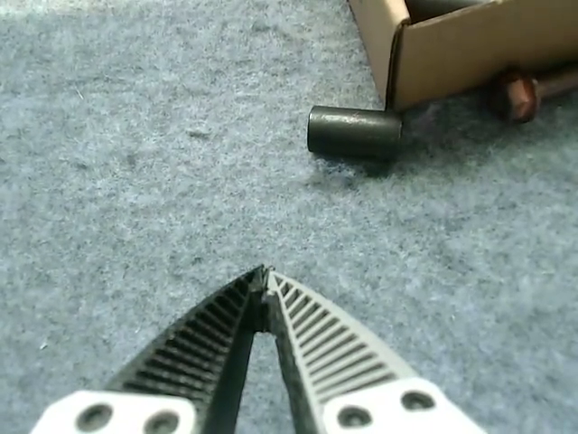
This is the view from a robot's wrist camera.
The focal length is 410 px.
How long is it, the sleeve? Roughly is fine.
3 cm
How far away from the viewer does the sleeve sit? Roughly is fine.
15 cm
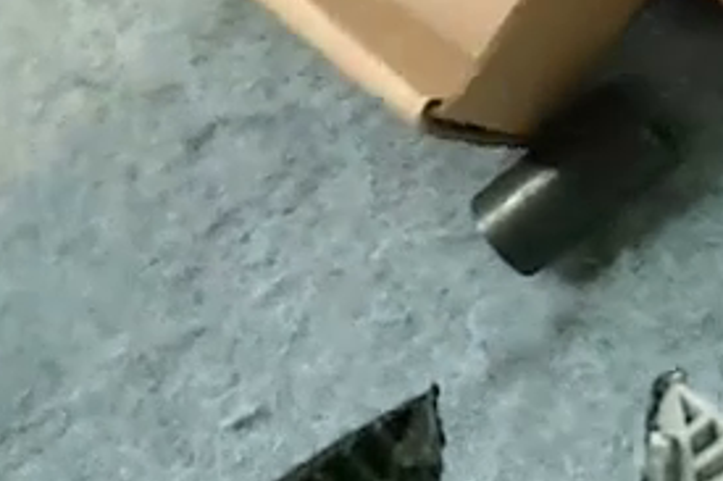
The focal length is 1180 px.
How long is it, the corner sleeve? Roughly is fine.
4 cm
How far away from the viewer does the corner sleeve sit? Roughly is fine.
20 cm
